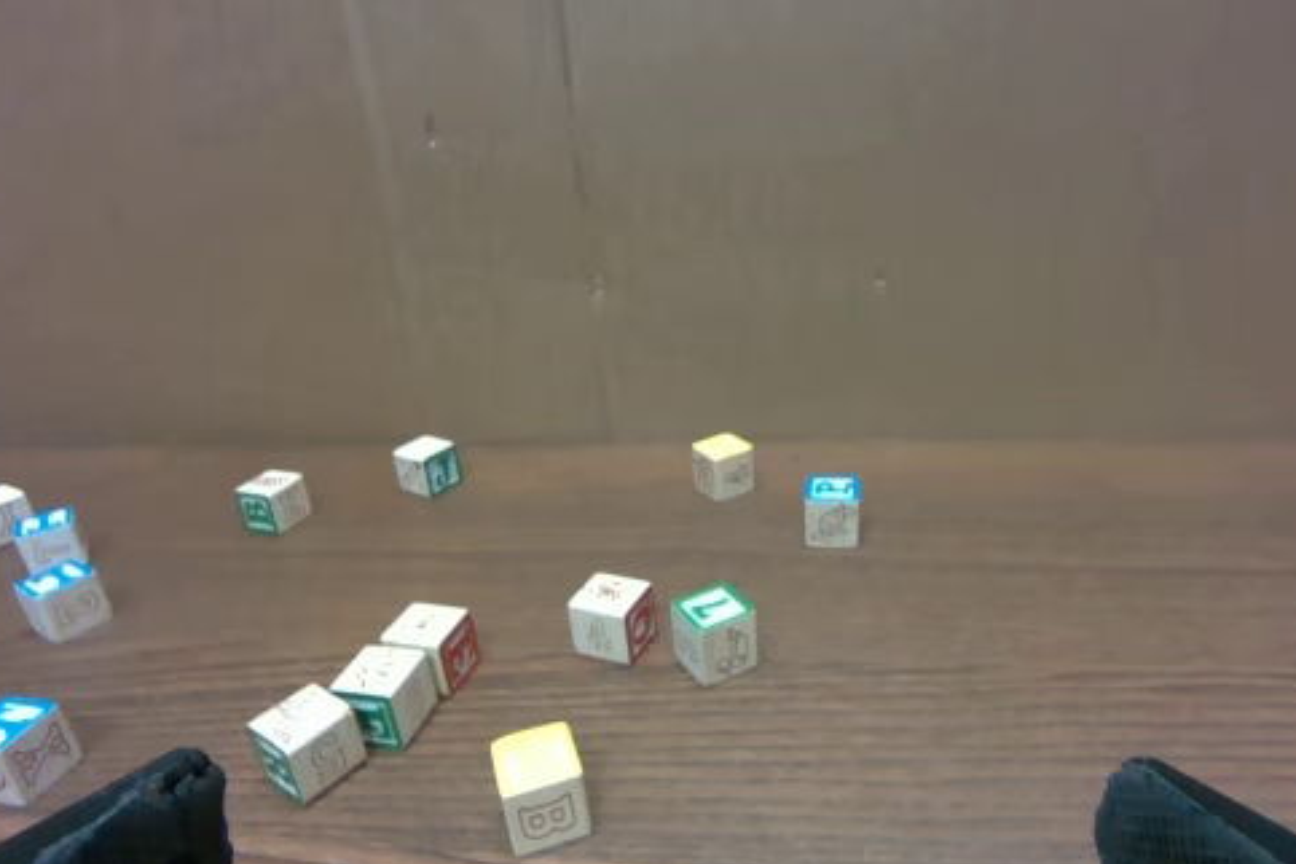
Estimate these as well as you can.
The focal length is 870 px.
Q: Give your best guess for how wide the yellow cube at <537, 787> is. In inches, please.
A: Looks like 1 inch.
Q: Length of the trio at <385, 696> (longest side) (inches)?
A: I'd guess 4 inches.
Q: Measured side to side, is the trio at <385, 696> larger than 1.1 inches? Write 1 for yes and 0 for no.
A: 1
